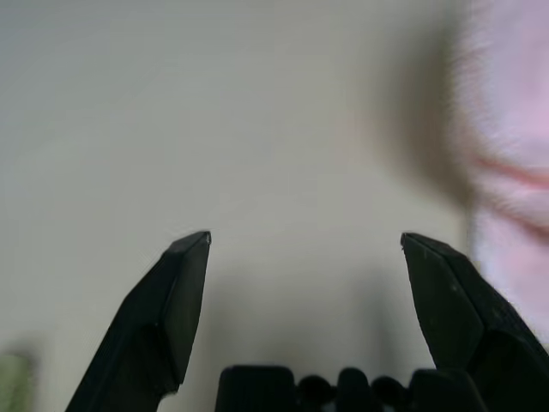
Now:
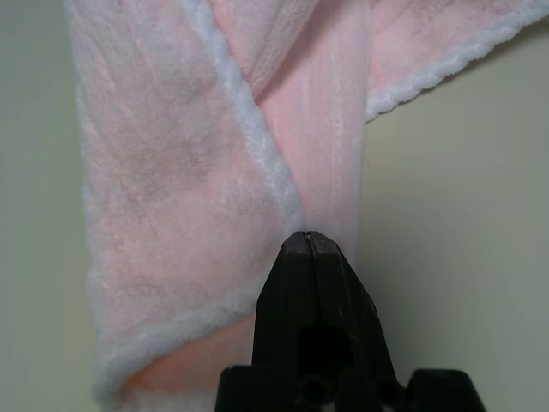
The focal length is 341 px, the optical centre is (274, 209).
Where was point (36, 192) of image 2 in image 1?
[97, 196]
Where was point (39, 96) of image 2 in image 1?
[113, 119]
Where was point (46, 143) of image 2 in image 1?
[114, 159]
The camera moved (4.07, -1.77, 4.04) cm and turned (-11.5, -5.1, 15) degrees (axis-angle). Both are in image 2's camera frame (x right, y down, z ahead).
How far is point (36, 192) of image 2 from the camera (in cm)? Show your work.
In image 1: (97, 196)
Lens distortion: small
Without the rotation = (97, 196) rotated by (11.5, 5.1, -15) degrees = (125, 171)
Parallax in x = 125 - 36 = 89 px
Pixels from centre = 125 - 274 = -149 px
Depth = (focal length × move right - pixels from centre × move ahead) / parallax = (341 × 4.07 - (-149) × 4.04) / 89 = (1387.87 - (-601.96)) / 89 = 1989.83 / 89 = 22.4 cm
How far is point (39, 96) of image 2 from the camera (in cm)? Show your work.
In image 1: (113, 119)
Lens distortion: small
Without the rotation = (113, 119) rotated by (11.5, 5.1, -15) degrees = (113, 90)
Parallax in x = 113 - 39 = 74 px
Pixels from centre = 113 - 274 = -161 px
Depth = (focal length × move right - pixels from centre × move ahead) / parallax = (341 × 4.07 - (-161) × 4.04) / 74 = (1387.87 - (-650.44)) / 74 = 2038.31 / 74 = 27.5 cm
